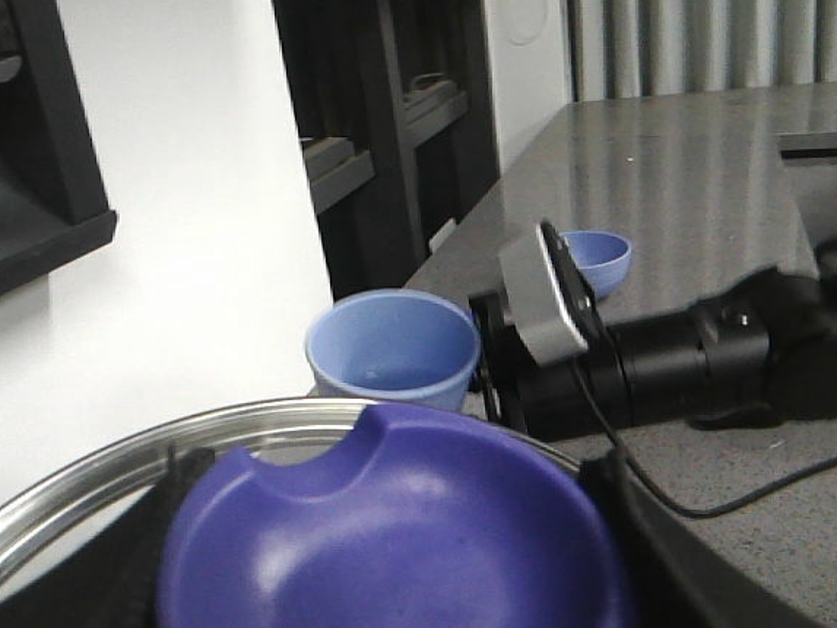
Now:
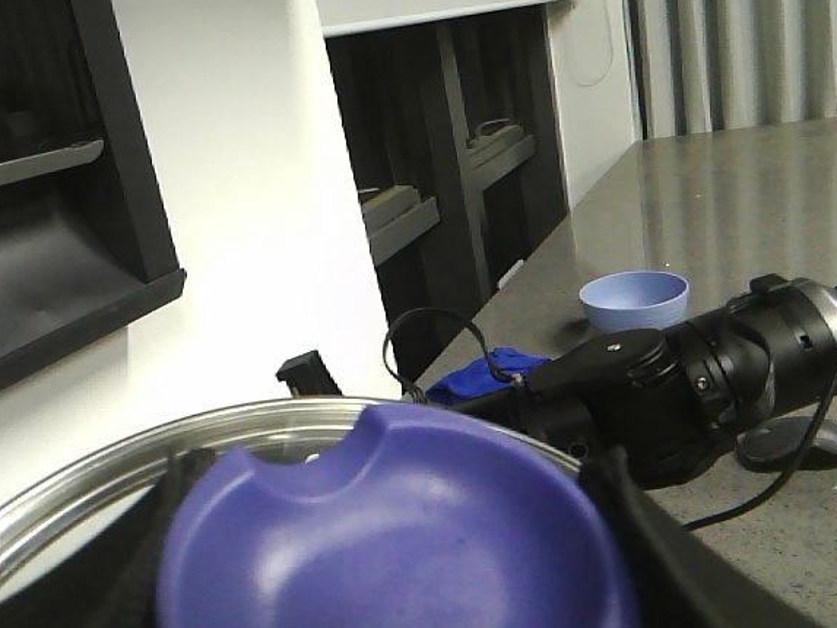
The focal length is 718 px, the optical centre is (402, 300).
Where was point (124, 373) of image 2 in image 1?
[47, 326]
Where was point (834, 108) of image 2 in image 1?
[756, 79]
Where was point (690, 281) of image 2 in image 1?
[631, 242]
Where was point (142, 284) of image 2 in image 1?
[68, 226]
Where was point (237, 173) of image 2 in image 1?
[171, 108]
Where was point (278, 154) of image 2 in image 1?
[216, 90]
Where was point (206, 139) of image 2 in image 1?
[137, 67]
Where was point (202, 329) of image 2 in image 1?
[133, 280]
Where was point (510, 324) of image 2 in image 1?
[452, 282]
